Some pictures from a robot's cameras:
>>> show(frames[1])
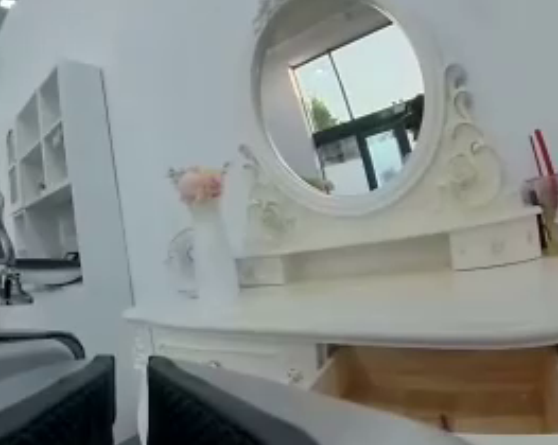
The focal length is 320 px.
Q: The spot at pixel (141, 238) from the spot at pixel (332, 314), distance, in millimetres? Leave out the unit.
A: 996
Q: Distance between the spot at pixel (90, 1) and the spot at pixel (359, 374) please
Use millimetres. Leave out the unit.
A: 2009
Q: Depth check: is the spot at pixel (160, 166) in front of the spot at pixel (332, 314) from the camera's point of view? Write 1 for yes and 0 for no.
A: 0
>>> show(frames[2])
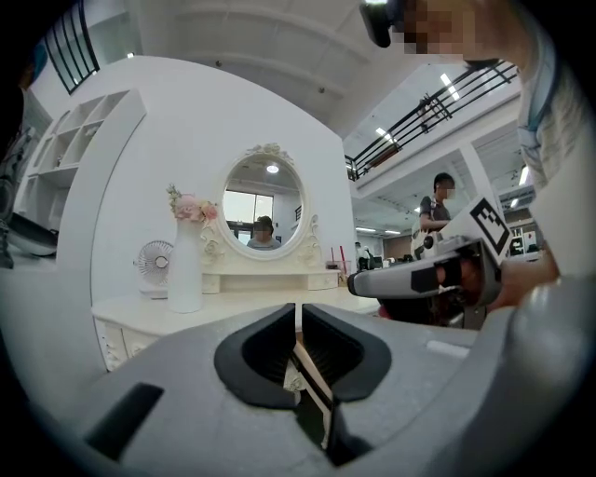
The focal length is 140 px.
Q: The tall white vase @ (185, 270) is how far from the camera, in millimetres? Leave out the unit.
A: 284
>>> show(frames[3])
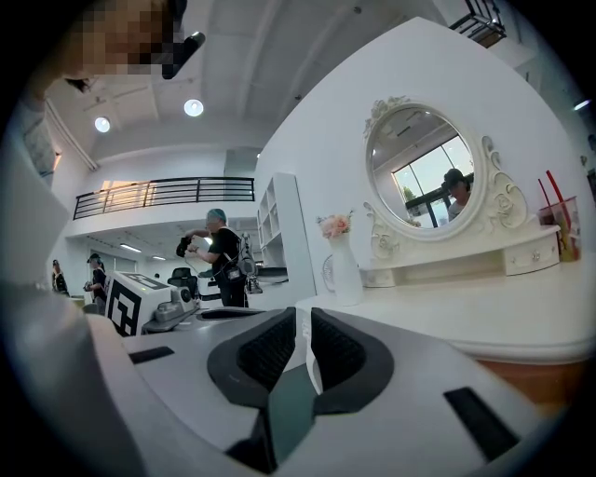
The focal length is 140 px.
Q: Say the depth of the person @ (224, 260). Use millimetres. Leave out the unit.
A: 1167
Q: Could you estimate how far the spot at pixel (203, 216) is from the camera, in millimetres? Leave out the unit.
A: 3059
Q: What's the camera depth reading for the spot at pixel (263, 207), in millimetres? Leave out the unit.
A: 1824
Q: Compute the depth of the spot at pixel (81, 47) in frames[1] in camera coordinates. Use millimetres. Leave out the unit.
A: 1404
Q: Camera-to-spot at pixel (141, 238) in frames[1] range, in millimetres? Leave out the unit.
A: 1298
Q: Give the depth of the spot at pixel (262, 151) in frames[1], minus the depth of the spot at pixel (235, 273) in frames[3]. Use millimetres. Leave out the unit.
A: -157
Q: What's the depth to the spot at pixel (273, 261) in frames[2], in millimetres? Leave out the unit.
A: 692
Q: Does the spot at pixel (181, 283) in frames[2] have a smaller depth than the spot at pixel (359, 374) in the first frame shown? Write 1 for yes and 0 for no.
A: 1
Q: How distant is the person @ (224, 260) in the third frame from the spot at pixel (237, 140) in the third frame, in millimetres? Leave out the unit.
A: 4337
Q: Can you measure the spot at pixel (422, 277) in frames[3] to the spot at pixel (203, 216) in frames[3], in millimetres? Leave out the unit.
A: 3957
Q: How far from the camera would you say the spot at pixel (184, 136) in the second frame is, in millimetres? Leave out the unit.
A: 597
